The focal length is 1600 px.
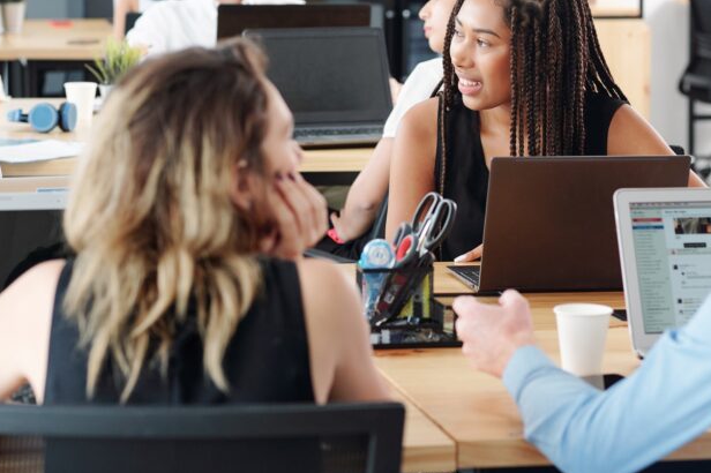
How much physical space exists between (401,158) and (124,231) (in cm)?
141

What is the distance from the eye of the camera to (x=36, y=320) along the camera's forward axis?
1.47 metres

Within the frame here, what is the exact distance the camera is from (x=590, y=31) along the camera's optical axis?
285cm

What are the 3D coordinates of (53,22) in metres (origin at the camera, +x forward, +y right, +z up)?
(6.18, -1.17, 0.83)

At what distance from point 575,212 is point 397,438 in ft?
3.52

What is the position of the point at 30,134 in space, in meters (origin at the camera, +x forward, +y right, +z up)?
(3.81, -0.77, 0.24)

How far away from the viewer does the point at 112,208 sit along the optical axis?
1384mm

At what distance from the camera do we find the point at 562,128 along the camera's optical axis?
2.76 metres

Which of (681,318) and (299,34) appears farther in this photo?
(299,34)

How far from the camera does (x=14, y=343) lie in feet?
4.89

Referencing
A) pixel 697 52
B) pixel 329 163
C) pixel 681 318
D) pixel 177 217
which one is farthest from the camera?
pixel 697 52

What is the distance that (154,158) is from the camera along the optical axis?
4.52 feet

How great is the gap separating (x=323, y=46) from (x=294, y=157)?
2450 millimetres

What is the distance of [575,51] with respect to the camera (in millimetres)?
2789

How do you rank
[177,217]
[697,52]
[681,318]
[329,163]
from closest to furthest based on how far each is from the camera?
[177,217] < [681,318] < [329,163] < [697,52]

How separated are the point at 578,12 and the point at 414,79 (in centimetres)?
85

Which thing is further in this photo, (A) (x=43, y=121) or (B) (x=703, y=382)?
(A) (x=43, y=121)

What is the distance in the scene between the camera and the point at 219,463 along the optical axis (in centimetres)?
129

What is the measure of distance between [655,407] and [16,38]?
442cm

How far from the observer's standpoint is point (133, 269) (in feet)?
4.56

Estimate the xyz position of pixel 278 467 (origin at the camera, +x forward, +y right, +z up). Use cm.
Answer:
(130, -6, -19)

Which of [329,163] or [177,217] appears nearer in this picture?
[177,217]

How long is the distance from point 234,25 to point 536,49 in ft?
4.93
